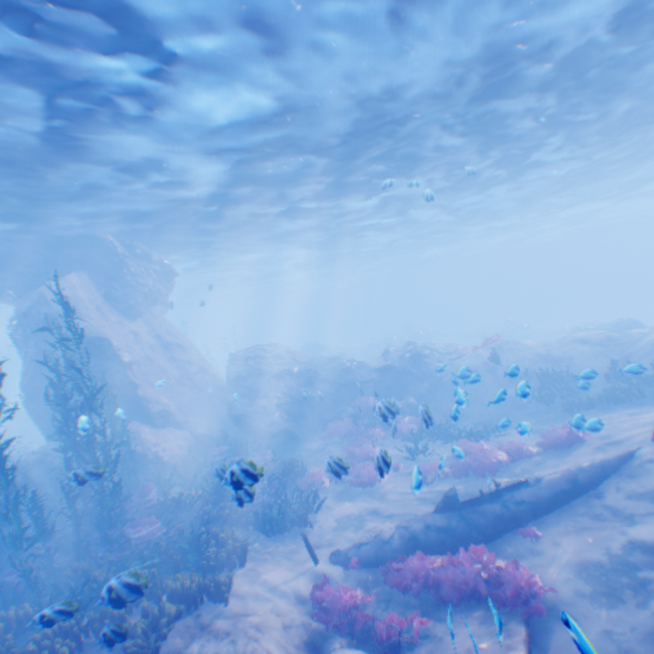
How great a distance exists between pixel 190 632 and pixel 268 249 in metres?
30.3

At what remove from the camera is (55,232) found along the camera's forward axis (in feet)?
73.9

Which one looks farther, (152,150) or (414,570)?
(152,150)

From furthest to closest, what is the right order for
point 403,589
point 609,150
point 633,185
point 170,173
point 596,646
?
1. point 633,185
2. point 609,150
3. point 170,173
4. point 403,589
5. point 596,646

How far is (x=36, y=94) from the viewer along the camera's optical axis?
37.4ft

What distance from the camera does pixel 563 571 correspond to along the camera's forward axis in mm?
8229

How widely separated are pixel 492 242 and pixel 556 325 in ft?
48.3

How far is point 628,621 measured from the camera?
22.2 feet

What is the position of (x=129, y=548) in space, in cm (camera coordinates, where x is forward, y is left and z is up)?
(1227, 533, -606)

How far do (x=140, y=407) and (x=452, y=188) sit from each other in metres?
21.3

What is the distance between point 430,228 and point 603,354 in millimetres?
23487

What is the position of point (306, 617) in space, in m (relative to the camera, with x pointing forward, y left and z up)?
(8.98, 0.40, -6.03)

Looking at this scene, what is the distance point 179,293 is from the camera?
54874mm

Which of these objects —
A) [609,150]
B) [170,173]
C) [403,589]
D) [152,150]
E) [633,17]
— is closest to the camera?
[403,589]

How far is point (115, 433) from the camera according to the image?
661 inches

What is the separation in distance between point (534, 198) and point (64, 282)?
3279cm

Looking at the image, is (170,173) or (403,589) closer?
(403,589)

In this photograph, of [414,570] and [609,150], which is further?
[609,150]

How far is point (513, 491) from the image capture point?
1065 centimetres

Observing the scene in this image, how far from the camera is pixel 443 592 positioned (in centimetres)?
875

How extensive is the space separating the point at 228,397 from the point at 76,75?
15.5 meters

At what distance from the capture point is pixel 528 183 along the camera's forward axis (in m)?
29.3

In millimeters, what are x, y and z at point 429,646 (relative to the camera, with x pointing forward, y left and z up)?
(7343, -1791, -5561)
